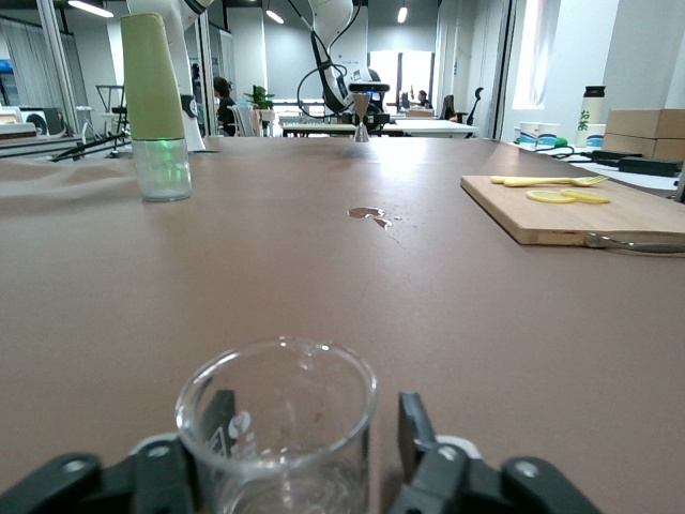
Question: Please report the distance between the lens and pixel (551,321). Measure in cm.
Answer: 25.7

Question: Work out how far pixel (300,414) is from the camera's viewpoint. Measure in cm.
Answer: 16.1

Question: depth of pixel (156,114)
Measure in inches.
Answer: 21.2

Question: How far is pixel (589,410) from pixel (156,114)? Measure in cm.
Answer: 56.6

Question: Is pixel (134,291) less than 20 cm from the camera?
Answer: Nope

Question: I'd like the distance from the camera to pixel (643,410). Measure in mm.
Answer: 181

